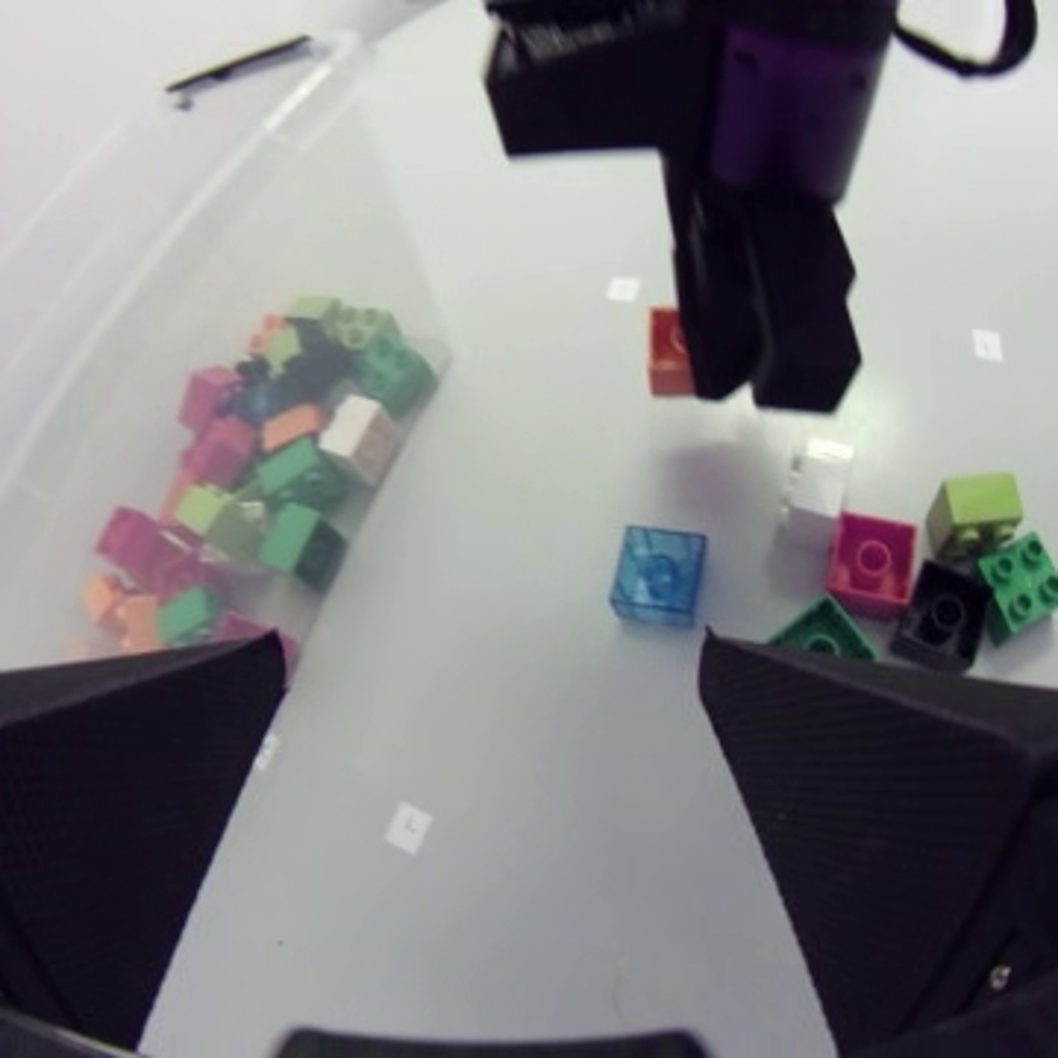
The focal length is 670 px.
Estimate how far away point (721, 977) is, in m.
0.17
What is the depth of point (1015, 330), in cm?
25.0
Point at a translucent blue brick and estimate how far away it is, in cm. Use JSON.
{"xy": [665, 556], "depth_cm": 24.1}
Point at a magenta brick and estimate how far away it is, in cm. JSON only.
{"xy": [213, 459], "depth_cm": 22.0}
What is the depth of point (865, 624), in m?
0.22
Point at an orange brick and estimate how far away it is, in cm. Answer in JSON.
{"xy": [298, 424], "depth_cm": 25.9}
